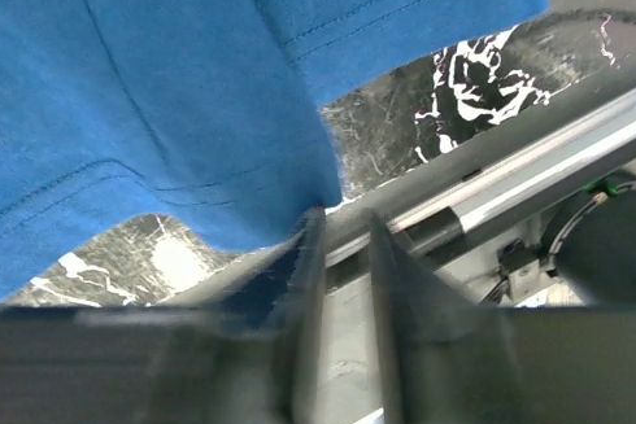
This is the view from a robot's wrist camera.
how far is the blue cloth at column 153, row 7 away from the gripper tips
Tell me briefly. Looks like 77 millimeters.
